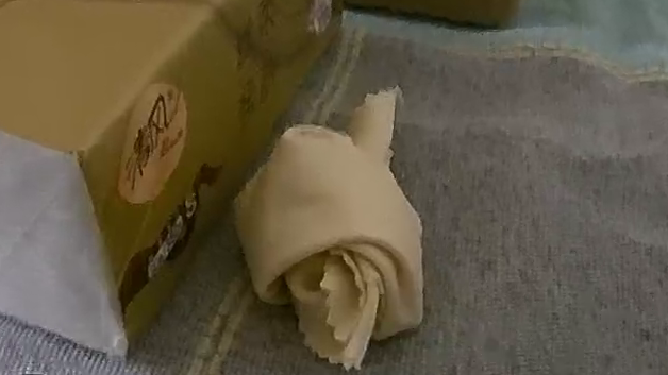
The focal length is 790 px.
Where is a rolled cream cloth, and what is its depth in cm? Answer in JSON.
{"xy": [341, 239], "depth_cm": 15.0}
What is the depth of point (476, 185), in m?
0.194
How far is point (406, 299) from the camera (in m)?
0.157
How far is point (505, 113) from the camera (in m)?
0.218
